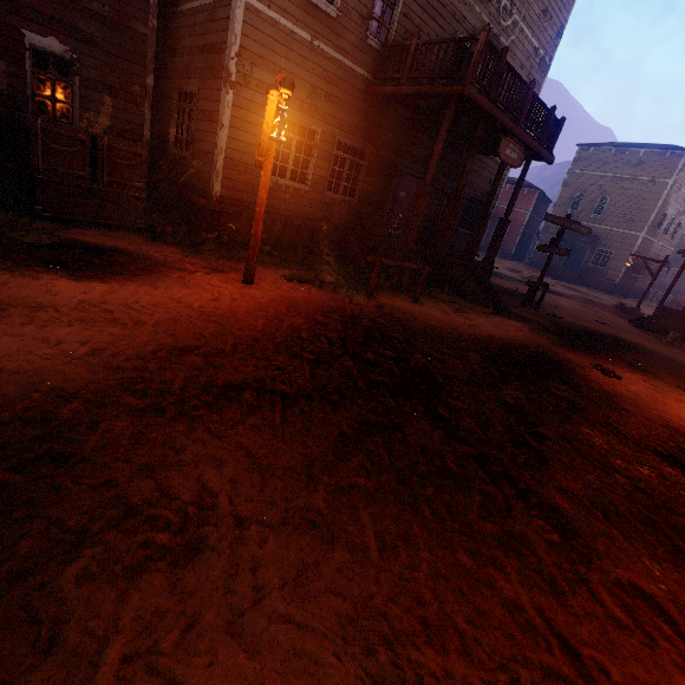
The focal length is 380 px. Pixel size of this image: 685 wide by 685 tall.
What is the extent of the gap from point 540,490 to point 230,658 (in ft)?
9.50

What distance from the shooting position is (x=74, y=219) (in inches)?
312

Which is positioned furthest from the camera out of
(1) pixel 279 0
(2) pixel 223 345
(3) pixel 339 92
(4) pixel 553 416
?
(3) pixel 339 92

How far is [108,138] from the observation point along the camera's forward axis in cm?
810

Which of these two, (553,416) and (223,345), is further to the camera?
(553,416)

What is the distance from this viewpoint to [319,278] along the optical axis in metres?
9.18

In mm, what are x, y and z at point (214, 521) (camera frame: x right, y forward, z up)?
(-768, 2219, -1070)

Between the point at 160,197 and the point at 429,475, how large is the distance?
1161 centimetres

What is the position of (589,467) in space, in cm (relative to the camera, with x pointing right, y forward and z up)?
(262, 402, -132)

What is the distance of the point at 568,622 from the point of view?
2.22 metres

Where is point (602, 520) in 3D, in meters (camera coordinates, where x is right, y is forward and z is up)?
(2.21, 3.22, -1.52)

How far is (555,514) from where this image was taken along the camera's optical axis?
124 inches

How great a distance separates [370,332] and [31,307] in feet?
14.8

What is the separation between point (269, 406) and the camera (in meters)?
3.50

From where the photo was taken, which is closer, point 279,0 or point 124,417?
point 124,417

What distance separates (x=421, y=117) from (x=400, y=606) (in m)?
13.1

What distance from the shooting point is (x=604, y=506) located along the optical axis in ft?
11.3

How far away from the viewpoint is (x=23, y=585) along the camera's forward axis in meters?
1.65

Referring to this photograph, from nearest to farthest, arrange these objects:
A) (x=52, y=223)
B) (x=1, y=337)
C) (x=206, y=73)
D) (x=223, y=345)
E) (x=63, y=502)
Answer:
(x=63, y=502), (x=1, y=337), (x=223, y=345), (x=52, y=223), (x=206, y=73)

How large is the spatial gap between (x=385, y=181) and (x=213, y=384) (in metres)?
10.9

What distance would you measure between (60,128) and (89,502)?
8.14 m

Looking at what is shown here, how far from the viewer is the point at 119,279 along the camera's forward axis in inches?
220

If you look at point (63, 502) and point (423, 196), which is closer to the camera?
point (63, 502)
